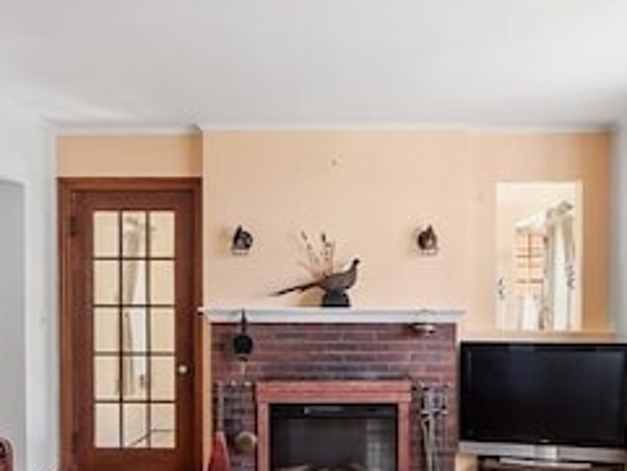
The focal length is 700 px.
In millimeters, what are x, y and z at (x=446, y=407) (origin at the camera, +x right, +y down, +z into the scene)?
(890, 1157, 4554)

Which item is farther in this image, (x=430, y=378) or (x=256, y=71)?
(x=430, y=378)

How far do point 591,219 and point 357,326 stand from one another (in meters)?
1.80

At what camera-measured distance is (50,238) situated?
4.91 meters

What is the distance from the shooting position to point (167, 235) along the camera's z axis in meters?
5.02

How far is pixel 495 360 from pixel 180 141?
2.60m

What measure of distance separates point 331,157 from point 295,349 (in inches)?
51.7

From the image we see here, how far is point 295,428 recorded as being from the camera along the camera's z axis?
182 inches

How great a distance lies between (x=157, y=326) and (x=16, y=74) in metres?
1.89

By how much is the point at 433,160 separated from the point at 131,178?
2.08 m

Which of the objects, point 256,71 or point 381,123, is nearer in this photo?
point 256,71

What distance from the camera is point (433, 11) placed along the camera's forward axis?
2.99m

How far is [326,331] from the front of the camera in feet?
15.2

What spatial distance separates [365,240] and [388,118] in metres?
0.81

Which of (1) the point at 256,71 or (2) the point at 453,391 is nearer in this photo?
(1) the point at 256,71

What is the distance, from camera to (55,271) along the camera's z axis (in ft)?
16.1

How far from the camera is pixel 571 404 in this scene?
4260mm

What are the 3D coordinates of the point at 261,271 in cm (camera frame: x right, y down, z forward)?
(-34, 27, 475)

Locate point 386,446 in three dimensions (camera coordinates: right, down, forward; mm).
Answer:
(494, 1424, 4570)

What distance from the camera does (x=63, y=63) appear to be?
12.2ft

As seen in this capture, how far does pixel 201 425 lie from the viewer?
4795 mm
